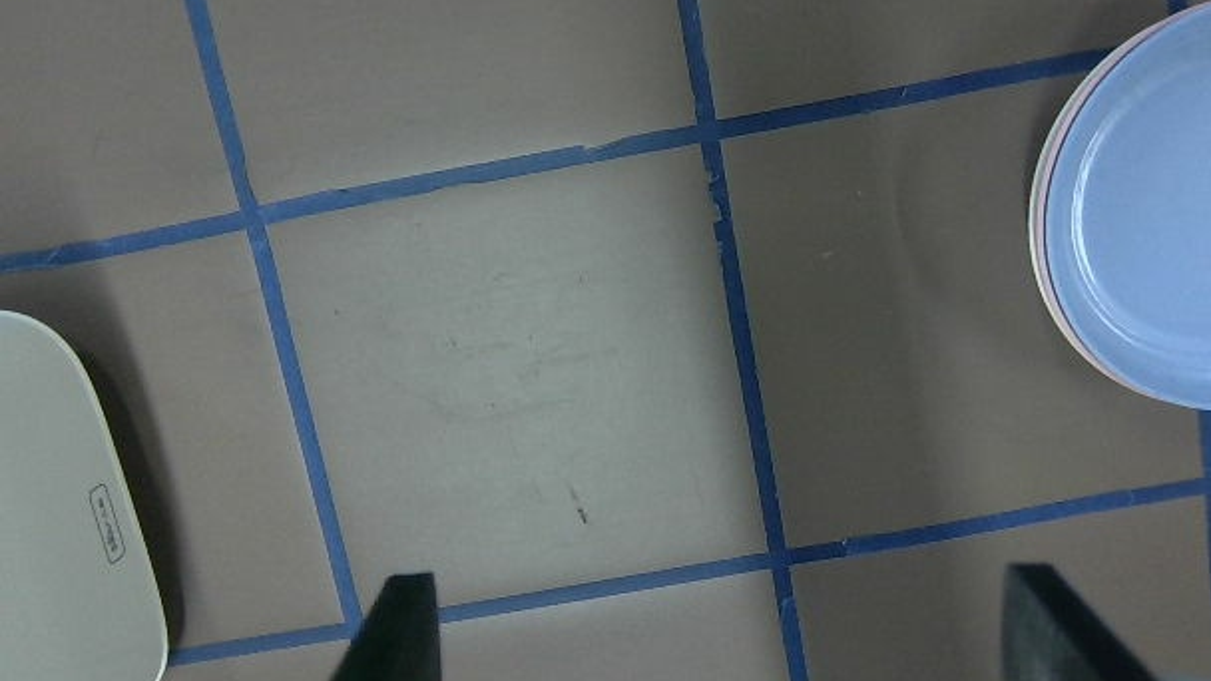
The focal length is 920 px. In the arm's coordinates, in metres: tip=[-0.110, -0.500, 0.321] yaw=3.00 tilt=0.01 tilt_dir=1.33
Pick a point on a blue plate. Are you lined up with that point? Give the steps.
Blue plate: at (1162, 186)
Spot straight below the gripper: (671, 287)
Error right in the image ≈ 0.250 m
Error up in the image ≈ 0.048 m
Image right, in the arm's axes = (cos(yaw), sin(yaw)) = (cos(3.00), sin(3.00)) = (-0.990, 0.141)
Image up, in the arm's axes = (-sin(yaw), cos(yaw)) = (-0.141, -0.990)
Move = error right × image right + error up × image up = 0.250 × (-0.990, 0.141) + 0.048 × (-0.141, -0.990) = (-0.254, -0.012) m
New position = tip + move = (-0.110, -0.500) + (-0.254, -0.012) = (-0.364, -0.512) m
Distance to move = √((-0.254)² + (-0.012)²) = 0.254 m
Lined up (within 0.02 m)? 0.254 ≥ 0.02, so no
